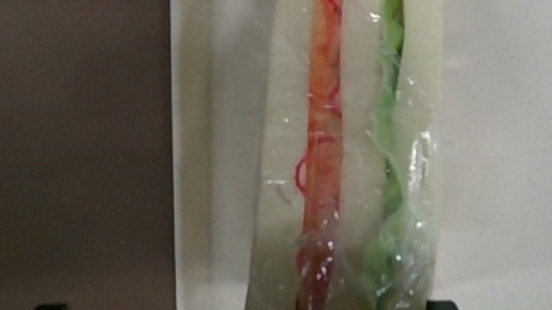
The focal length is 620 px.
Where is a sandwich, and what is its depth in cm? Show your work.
Position in the image: (348, 189)
Edges: (259, 180), (434, 196)
Size in the image = √((434 − 259)² + (196 − 180)²) = 176 px
Real size ≈ 4.4 cm
Distance from the camera = focal length × real size / size in the image = 620 × 4.4 / 176 = 15.5 cm
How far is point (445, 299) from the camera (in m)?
0.131
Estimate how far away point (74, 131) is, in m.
0.238
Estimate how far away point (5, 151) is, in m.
0.241
